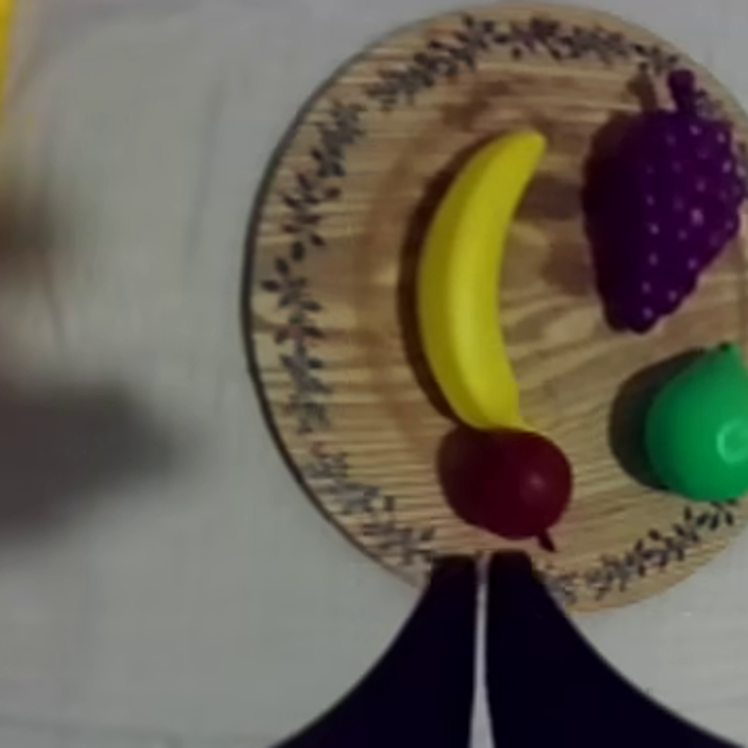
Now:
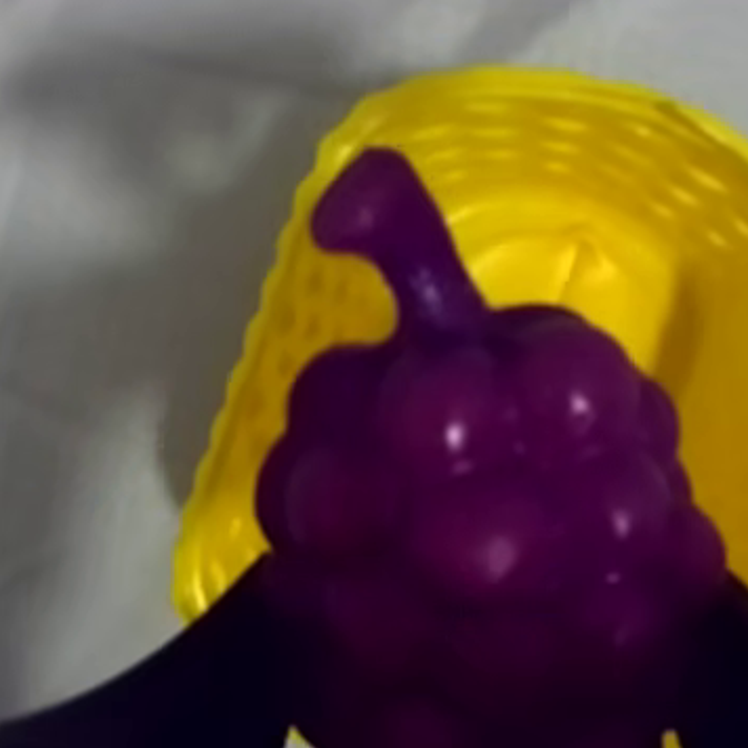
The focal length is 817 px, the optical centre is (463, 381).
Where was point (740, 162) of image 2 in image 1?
out of view
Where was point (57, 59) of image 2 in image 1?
out of view
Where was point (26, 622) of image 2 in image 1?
out of view
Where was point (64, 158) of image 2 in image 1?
out of view
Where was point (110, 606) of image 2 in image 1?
out of view
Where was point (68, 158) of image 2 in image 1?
out of view
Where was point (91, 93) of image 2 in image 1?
out of view
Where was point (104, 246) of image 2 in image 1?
out of view
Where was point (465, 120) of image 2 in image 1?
out of view
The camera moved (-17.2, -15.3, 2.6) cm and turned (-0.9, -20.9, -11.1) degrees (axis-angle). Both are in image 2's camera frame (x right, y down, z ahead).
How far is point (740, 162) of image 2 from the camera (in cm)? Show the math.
Same point in image 1: out of view, so can't triangulate
Depth by eye ≈ 24.2 cm
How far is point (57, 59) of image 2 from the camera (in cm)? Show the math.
Same point in image 1: out of view, so can't triangulate
Depth by eye ≈ 33.8 cm
